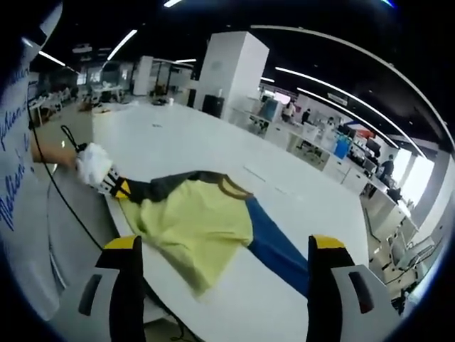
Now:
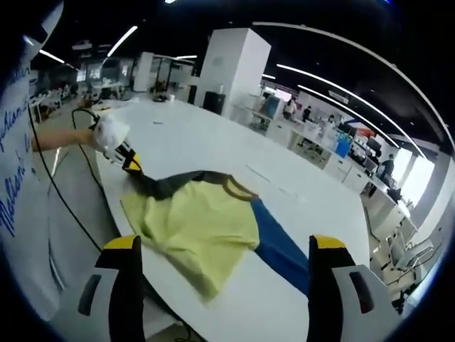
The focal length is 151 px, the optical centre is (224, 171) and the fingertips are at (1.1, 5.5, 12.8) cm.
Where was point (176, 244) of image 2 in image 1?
[170, 238]
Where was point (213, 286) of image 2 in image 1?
[205, 280]
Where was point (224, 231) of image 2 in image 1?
[218, 228]
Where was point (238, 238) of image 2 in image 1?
[232, 234]
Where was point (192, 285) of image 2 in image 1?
[184, 279]
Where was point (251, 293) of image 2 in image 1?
[244, 290]
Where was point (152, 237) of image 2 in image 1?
[147, 232]
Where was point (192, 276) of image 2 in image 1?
[184, 269]
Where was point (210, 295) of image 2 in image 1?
[201, 289]
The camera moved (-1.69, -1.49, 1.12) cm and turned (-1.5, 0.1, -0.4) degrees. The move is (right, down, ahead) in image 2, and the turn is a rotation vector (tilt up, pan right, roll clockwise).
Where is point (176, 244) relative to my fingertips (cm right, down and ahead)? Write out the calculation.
Same point in image 1: (170, 238)
Lens distortion: noticeable, but triangulation still works here
Without the rotation = (170, 238) rotated by (1.5, -0.1, 0.4) degrees = (170, 233)
Parallax in y = 233 - 244 = -11 px
Pixels from centre = 233 - 171 = 62 px
Depth = (focal length * move down - pixels from centre * move ahead) / parallax = (151 * (-1.49) - 62 * 1.12) / (-11) = (-224.99 - 69.44) / (-11) = -294.43 / (-11) = 26.8 cm
Right of the camera ≈ -9.5 cm
Down from the camera ≈ 14.5 cm
Offset = (right, down, depth) - fingertips = (-9.5, 14.5, 26.8) - (1.1, 5.5, 12.8) = (-10.6, 9.0, 14.0) cm
Between the fingers? no
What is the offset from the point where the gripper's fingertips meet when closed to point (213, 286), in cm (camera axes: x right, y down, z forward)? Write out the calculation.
Same point in image 1: (205, 280)
Lens distortion: too large to triangulate
Depth ≈ 20.7 cm
Right of the camera ≈ -1.9 cm
Down from the camera ≈ 19.8 cm
Offset = (right, down, depth) - fingertips = (-1.9, 19.8, 20.7) - (1.1, 5.5, 12.8) = (-3.0, 14.3, 7.9) cm
Between the fingers? no
